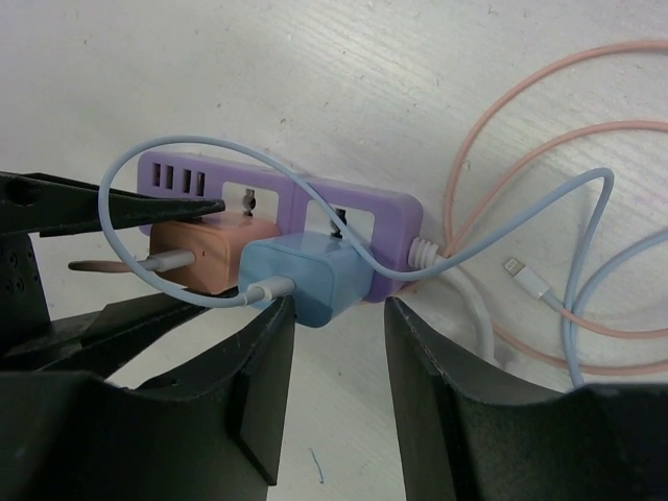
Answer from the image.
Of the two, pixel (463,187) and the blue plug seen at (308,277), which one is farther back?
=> pixel (463,187)
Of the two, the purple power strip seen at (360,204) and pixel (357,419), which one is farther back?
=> pixel (357,419)
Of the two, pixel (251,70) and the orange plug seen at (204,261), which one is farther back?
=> pixel (251,70)
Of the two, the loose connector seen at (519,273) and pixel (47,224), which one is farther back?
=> loose connector seen at (519,273)
